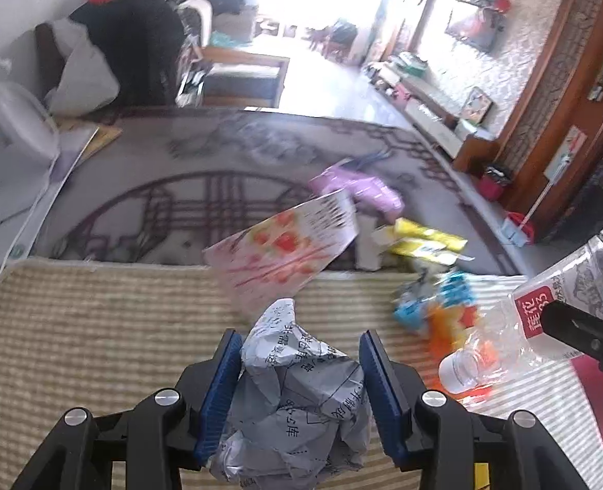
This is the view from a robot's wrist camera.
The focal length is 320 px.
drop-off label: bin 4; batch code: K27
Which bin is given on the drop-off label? Bin 4
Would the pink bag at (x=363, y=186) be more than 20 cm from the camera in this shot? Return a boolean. true
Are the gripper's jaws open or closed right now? Open, with a gap between them
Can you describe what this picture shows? A gripper with dark blue fingers is over a table with a crumpled silvery wrapper between its fingers, and colorful packets and a plastic bottle lie nearby in a cluttered room.
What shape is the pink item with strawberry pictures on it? It is roughly rectangular and flat-sided, like a small box.
